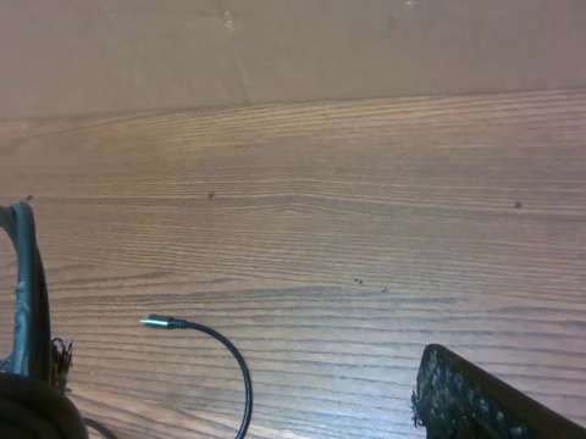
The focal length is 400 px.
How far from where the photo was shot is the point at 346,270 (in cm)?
35.9

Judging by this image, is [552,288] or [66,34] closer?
[552,288]

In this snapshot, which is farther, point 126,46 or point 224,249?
point 126,46

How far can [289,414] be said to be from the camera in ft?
0.97

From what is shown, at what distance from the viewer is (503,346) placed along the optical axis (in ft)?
1.00

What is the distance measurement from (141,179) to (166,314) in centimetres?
19.1

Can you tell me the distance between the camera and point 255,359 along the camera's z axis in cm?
32.3

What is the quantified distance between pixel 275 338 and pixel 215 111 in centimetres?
32.5

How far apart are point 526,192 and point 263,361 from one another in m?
0.28

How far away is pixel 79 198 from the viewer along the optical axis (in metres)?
0.47

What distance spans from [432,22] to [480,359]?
1.053ft

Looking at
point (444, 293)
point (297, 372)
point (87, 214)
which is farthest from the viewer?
point (87, 214)

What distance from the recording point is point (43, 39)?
1.597 feet

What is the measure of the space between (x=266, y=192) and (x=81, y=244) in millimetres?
219

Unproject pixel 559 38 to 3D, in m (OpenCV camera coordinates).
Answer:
(0.257, -0.176, 0.411)

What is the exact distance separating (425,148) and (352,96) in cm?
11.9

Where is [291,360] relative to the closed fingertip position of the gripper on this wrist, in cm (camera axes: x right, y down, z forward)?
(0.8, 7.9, 22.5)

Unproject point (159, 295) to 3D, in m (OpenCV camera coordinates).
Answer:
(-0.130, 0.074, 0.372)

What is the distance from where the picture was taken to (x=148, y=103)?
54.6 centimetres

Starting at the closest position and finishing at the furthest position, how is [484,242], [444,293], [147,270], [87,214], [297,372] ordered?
[297,372], [444,293], [484,242], [147,270], [87,214]

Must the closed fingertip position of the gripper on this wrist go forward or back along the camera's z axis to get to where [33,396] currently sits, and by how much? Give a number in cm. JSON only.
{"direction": "back", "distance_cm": 2.4}

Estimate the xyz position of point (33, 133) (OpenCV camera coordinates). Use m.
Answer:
(-0.405, -0.135, 0.576)

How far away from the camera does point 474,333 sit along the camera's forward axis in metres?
0.31

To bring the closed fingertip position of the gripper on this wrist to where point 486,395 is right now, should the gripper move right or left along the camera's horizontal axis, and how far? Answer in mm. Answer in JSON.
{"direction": "right", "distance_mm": 45}

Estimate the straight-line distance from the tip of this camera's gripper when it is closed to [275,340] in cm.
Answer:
24.5

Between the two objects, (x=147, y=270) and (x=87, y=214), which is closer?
(x=147, y=270)

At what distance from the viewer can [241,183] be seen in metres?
0.44
